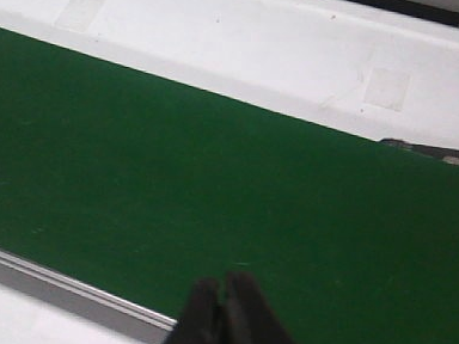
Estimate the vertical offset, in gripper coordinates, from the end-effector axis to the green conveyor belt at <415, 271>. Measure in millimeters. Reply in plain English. Shift 95mm down.
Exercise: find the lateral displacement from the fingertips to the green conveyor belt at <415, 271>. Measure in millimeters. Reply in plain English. For the green conveyor belt at <415, 271>: 101mm right.
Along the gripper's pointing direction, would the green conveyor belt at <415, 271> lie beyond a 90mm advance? Yes.
